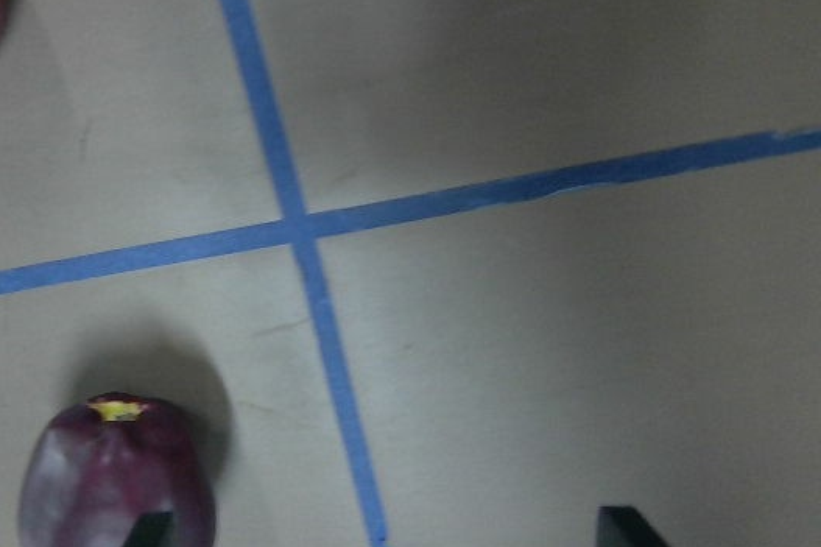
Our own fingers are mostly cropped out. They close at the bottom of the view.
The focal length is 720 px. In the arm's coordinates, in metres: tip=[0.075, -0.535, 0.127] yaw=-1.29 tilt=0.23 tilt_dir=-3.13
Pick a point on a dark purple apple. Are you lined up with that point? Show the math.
Dark purple apple: pixel (112, 460)
Spot straight below the gripper: (379, 302)
Gap right in the image ~ -0.098 m
Gap up in the image ~ -0.045 m
Image right, in the arm's axes = (cos(yaw), sin(yaw)) = (cos(-1.29), sin(-1.29)) = (0.277, -0.961)
Image up, in the arm's axes = (-sin(yaw), cos(yaw)) = (0.961, 0.277)
Move = gap right * image right + gap up * image up = -0.098 * (0.277, -0.961) + (-0.045) * (0.961, 0.277) = (-0.070, 0.082) m
Goal = tip + move = (0.075, -0.535) + (-0.070, 0.082) = (0.005, -0.453) m
Length of the move = sqrt((-0.070)**2 + 0.082**2) = 0.108 m
Lined up (within 0.02 m)? 0.108 >= 0.02, so no
